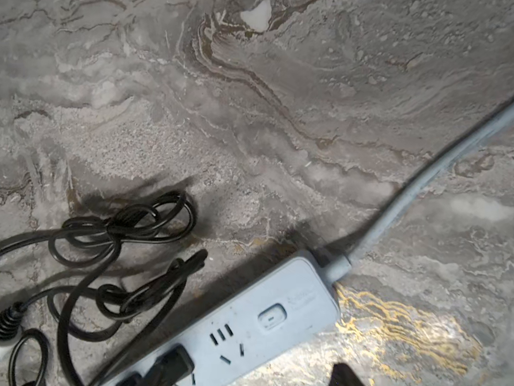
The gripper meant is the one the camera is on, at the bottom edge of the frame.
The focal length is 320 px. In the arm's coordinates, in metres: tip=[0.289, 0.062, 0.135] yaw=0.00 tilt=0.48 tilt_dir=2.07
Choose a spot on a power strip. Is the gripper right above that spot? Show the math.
Power strip: pixel (285, 306)
Where the gripper would land: (293, 286)
Error right in the picture ≈ -0.004 m
Error up in the picture ≈ -0.012 m
Picture right, in the arm's axes = (cos(yaw), sin(yaw)) = (cos(0.00), sin(0.00)) = (1.000, 0.000)
Picture up, in the arm's axes = (-sin(yaw), cos(yaw)) = (0.000, 1.000)
Move = error right × picture right + error up × picture up = -0.004 × (1.000, 0.000) + (-0.012) × (0.000, 1.000) = (-0.004, -0.012) m
Target = tip + move = (0.289, 0.062) + (-0.004, -0.012) = (0.285, 0.050) m
Distance to move = √((-0.004)² + (-0.012)²) = 0.013 m
Lined up (within 0.02 m)? 0.013 < 0.02, so yes
